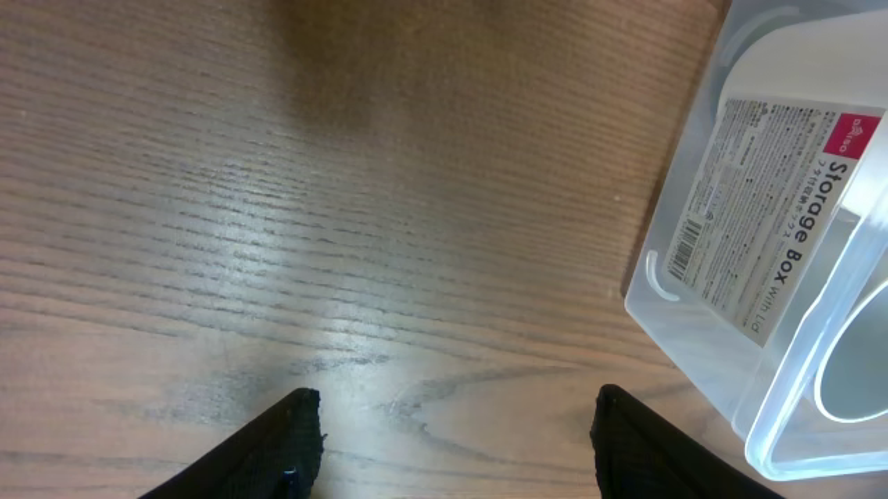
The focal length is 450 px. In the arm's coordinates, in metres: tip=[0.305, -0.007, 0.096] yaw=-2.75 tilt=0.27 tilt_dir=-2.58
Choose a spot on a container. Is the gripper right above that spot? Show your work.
Container: pixel (756, 297)
Spot straight below the gripper: (383, 232)
Gap right in the image: about 0.108 m
Gap up in the image: about 0.000 m
Image right, in the arm's axes = (cos(yaw), sin(yaw)) = (cos(-2.75), sin(-2.75)) = (-0.924, -0.382)
Image up, in the arm's axes = (-sin(yaw), cos(yaw)) = (0.382, -0.924)
Move = gap right * image right + gap up * image up = 0.108 * (-0.924, -0.382) + 0.000 * (0.382, -0.924) = (-0.100, -0.041) m
New position = tip + move = (0.305, -0.007) + (-0.100, -0.041) = (0.205, -0.048) m
Length of the move = sqrt((-0.100)^2 + (-0.041)^2) = 0.108 m
Lined up (within 0.02 m)? 0.108 >= 0.02, so no
